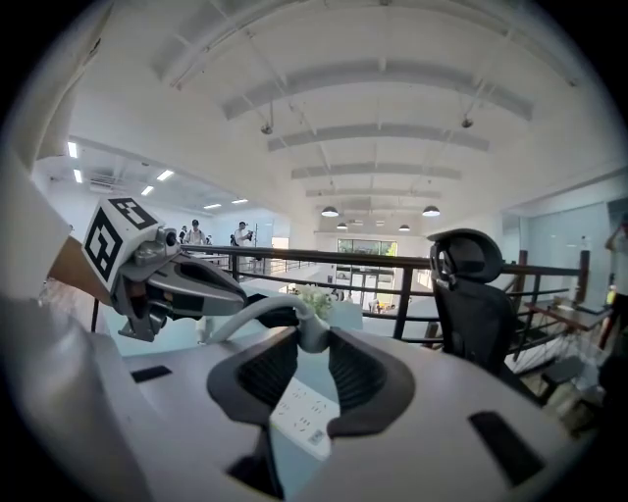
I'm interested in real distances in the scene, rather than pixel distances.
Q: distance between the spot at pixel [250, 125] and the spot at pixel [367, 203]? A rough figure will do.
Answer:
Roughly 16 ft.
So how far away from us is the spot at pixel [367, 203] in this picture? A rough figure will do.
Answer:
Roughly 19 ft.
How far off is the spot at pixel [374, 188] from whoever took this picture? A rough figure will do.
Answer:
Roughly 17 ft.
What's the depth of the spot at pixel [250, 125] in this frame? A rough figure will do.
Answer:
Roughly 8 ft.
